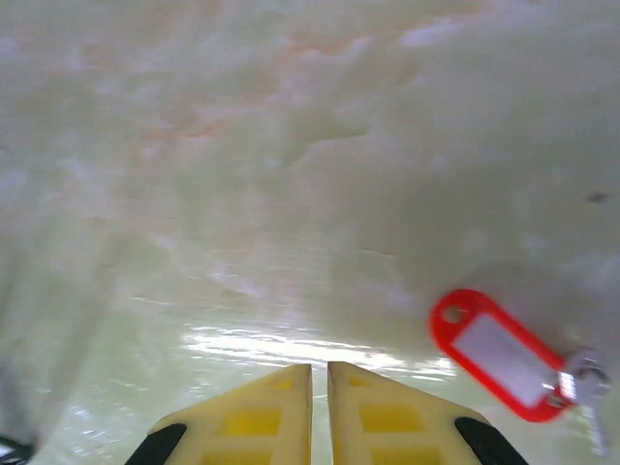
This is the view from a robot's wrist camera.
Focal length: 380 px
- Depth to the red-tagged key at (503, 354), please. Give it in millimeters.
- It's roughly 117mm from the lens.
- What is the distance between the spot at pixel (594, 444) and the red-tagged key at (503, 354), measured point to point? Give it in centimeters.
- 3.8cm
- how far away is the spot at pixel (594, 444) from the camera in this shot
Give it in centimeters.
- Maybe 11.4cm.
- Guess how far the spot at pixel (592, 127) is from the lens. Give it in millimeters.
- It's roughly 104mm from the lens.
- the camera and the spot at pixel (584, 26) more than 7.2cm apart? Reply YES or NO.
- YES
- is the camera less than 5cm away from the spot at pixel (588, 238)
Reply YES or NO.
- NO
